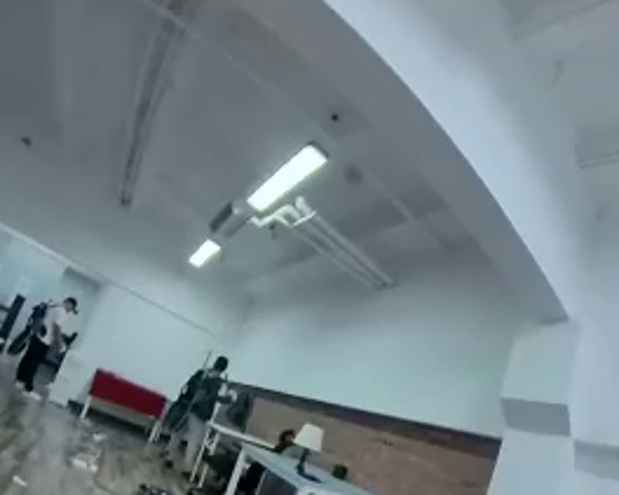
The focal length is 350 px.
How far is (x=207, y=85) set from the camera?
322.2cm

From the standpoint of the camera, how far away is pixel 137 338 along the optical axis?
17.097ft

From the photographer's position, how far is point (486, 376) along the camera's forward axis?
205.5 cm

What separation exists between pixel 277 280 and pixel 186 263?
5.335 feet

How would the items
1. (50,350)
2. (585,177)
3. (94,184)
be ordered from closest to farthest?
(585,177) → (50,350) → (94,184)

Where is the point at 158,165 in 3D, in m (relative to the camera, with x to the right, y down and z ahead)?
(-1.807, -1.053, 4.455)

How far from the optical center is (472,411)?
1.976 m

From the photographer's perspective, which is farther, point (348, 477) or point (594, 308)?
point (348, 477)

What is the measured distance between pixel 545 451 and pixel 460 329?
120.4 cm

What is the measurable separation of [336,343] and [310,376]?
0.466 metres

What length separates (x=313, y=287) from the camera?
468.0 cm

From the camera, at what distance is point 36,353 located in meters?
4.071

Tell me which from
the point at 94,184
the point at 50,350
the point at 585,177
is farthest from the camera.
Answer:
the point at 94,184

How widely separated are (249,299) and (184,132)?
307.6 centimetres

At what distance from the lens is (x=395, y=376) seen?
2.711m

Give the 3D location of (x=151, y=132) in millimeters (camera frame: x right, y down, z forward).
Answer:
(-1718, -1327, 4040)

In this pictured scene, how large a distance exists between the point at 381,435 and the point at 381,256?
5.874 ft

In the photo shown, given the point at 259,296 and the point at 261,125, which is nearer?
the point at 261,125

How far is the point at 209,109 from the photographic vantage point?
3.435 m

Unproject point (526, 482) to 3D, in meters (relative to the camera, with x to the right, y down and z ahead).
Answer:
(1.083, 1.091, 1.285)

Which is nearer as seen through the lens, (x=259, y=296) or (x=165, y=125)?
(x=165, y=125)

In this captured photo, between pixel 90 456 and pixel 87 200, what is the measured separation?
3976 mm

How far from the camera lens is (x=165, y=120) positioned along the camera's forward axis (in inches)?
149.83
